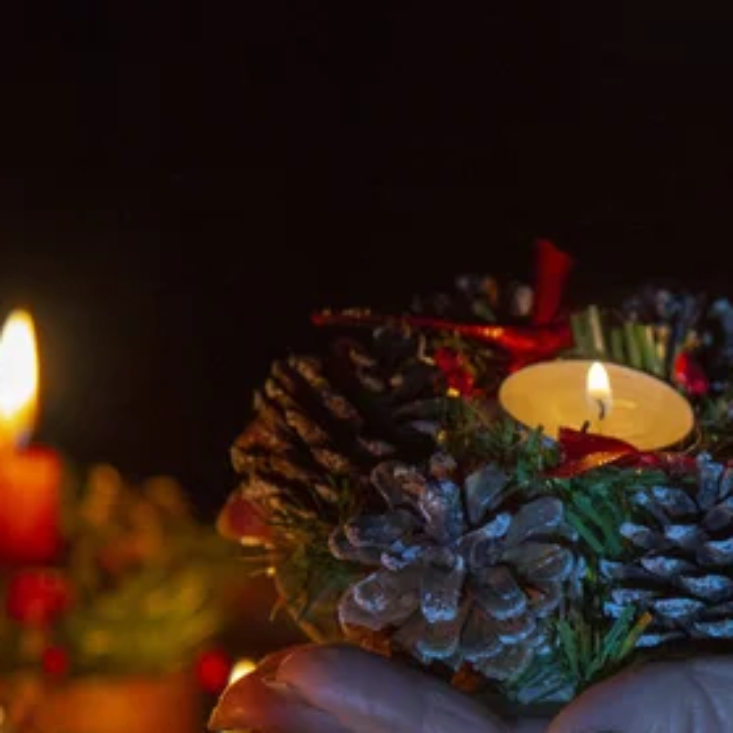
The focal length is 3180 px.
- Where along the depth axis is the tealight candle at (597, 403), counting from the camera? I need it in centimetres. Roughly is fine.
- Approximately 64 centimetres
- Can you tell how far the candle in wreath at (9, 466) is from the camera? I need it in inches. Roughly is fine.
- Approximately 31 inches
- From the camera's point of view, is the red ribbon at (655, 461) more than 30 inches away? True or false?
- False
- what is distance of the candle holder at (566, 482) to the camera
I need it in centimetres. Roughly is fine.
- Approximately 59 centimetres
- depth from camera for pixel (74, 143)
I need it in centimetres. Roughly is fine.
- Approximately 106 centimetres
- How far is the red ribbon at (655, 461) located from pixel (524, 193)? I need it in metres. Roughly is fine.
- Approximately 0.48 metres
